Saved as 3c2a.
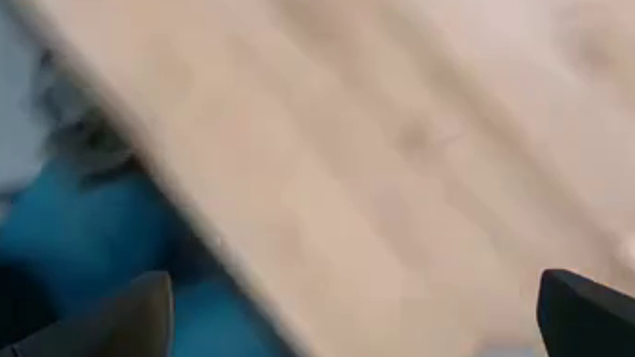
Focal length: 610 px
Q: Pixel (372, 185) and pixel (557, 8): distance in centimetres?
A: Approximately 13.1 cm
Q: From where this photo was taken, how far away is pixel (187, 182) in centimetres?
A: Approximately 41.4 cm
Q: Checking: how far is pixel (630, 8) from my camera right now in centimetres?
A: Approximately 26.3 cm
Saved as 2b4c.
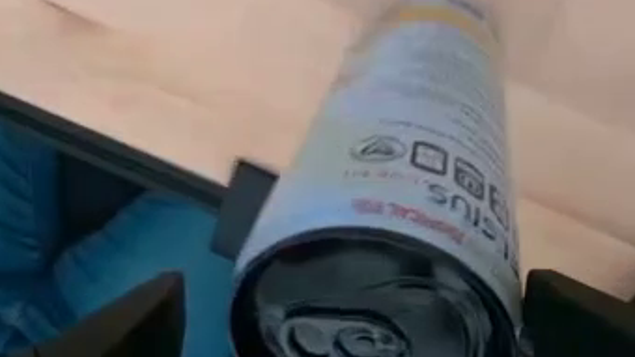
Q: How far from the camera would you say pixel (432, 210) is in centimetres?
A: Approximately 10.0 cm
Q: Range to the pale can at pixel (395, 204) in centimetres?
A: Approximately 9.9 cm
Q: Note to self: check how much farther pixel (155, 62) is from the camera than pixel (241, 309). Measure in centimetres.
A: Approximately 16.2 cm
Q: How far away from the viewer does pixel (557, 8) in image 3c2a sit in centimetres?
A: Approximately 27.7 cm
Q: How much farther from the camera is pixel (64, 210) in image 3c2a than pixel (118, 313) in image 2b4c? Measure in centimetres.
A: 70.3 cm
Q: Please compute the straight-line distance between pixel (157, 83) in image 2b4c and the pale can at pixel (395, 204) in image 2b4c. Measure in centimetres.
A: Approximately 19.5 cm
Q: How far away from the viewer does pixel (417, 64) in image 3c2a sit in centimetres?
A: Approximately 31.6 cm
